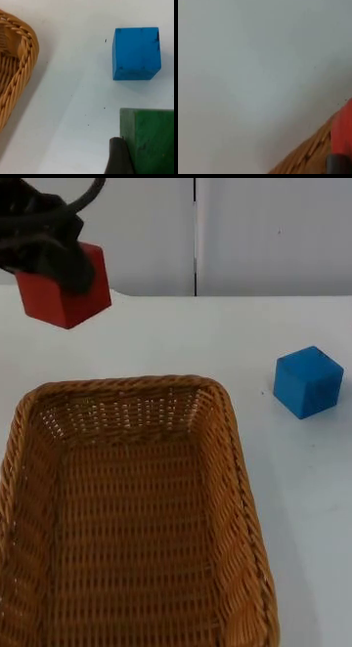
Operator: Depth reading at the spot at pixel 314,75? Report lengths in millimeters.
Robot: Approximately 335 millimetres.
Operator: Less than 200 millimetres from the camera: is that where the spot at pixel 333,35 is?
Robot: No.
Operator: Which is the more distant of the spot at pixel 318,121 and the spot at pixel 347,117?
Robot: The spot at pixel 318,121.
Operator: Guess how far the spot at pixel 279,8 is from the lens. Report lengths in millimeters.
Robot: Approximately 353 millimetres.
